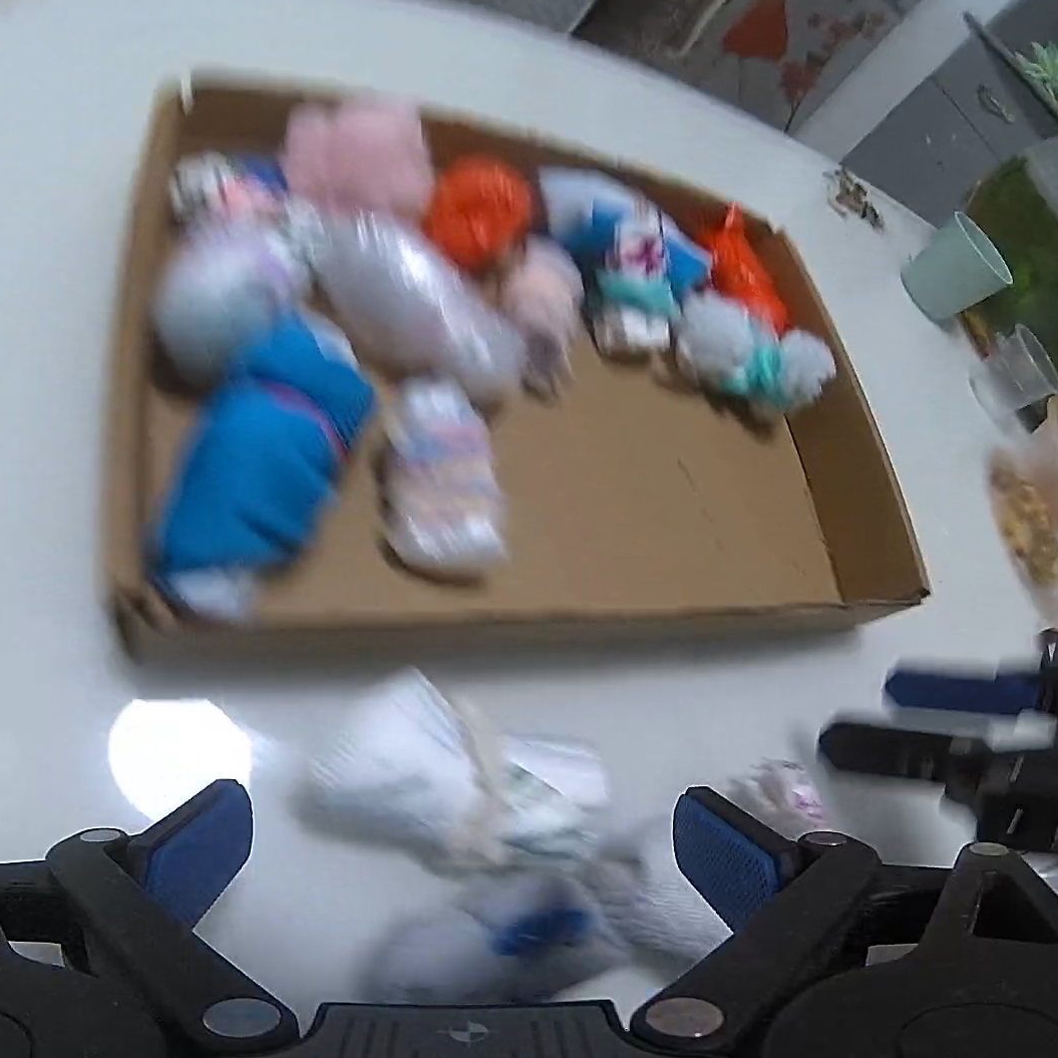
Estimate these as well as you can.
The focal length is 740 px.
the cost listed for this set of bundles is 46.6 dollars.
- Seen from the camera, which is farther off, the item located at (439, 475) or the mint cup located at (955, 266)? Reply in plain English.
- Between the item located at (439, 475) and the mint cup located at (955, 266), the more distant from the lens is the mint cup.
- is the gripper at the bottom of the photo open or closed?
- open
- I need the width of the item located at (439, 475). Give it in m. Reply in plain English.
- The physical width of the item located at (439, 475) comes out to 0.037 meters.
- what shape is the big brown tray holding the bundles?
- it's a shallow rectangle.
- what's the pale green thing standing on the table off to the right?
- it's a pale green cup.
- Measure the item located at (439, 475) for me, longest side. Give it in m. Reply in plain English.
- Lengthwise, the item located at (439, 475) comes in at around 0.063 meters.
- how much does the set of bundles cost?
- 46.6 dollars
